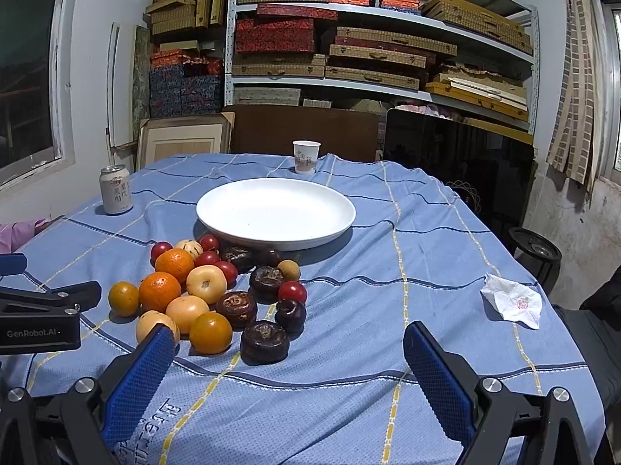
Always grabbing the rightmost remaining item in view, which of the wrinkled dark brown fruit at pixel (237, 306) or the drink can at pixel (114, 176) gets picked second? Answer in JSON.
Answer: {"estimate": "the drink can"}
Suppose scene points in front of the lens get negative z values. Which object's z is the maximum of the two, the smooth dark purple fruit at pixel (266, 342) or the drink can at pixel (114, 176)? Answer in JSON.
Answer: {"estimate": "the smooth dark purple fruit"}
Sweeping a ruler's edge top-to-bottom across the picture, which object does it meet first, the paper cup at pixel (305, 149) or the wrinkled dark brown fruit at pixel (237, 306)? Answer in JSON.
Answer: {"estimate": "the paper cup"}
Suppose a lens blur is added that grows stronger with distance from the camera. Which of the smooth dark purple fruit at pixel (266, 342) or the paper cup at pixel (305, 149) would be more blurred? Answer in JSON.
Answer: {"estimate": "the paper cup"}
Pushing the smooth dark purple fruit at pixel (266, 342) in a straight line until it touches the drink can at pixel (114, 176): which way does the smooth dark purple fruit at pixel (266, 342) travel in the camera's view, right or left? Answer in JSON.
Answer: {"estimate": "left"}
